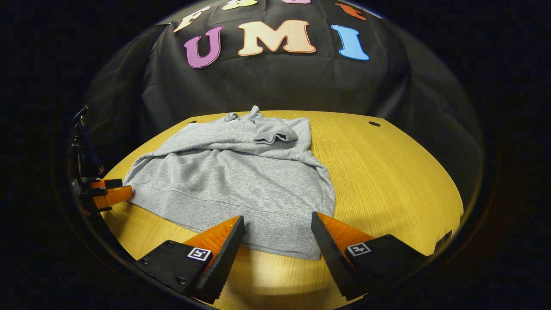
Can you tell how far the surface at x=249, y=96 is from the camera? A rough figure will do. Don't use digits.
six hundred twenty-one millimetres
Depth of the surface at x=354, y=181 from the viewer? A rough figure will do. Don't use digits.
two hundred five millimetres
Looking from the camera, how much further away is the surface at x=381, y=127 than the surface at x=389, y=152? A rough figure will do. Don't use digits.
one hundred sixty-seven millimetres
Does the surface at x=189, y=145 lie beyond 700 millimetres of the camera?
no
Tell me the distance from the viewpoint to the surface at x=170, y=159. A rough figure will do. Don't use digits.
two hundred seventy millimetres
